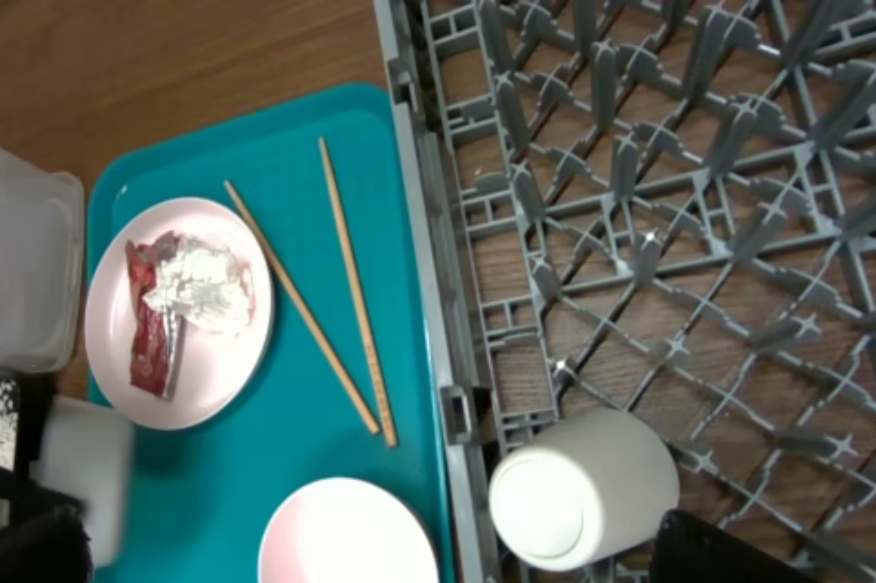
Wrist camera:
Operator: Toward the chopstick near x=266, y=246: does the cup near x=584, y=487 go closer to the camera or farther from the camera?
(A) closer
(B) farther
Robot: (B) farther
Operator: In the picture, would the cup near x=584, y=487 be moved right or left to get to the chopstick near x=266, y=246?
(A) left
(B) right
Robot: (A) left
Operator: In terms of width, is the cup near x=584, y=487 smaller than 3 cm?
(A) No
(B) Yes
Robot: (A) No
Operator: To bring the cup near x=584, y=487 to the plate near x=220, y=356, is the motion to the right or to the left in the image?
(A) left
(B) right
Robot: (A) left
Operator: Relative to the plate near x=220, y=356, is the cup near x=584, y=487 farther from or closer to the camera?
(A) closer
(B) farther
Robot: (A) closer
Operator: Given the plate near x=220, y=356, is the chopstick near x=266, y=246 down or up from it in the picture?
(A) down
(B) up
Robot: (B) up
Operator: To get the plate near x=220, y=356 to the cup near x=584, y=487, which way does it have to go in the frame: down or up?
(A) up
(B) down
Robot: (B) down
